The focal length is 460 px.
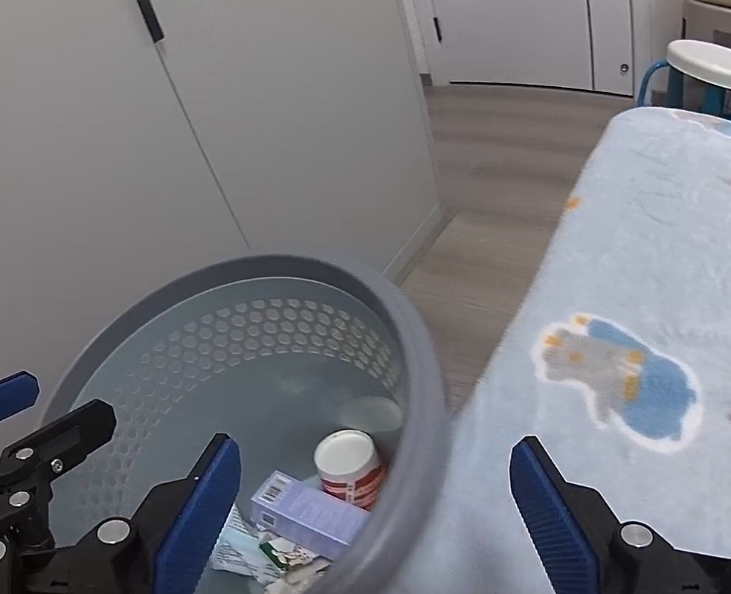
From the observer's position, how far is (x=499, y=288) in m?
0.898

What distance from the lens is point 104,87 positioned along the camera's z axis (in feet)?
1.284

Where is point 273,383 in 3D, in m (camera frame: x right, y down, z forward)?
(-0.078, 0.072, 0.374)

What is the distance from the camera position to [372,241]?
0.868 m

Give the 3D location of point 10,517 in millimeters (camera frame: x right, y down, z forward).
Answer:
(-101, 60, 88)

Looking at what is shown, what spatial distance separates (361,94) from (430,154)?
284 mm

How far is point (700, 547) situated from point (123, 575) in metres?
0.189

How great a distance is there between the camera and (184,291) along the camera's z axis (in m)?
0.317

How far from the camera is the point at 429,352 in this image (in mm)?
205

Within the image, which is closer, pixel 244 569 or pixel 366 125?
pixel 244 569

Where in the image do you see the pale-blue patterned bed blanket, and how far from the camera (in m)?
(711, 212), 0.251 m

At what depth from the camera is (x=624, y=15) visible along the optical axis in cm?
118.6

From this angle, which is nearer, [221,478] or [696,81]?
[221,478]

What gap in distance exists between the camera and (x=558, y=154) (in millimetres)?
1224

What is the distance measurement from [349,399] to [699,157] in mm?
369

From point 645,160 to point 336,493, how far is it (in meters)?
0.385

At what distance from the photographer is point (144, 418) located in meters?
0.325

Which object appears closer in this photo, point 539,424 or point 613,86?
point 539,424
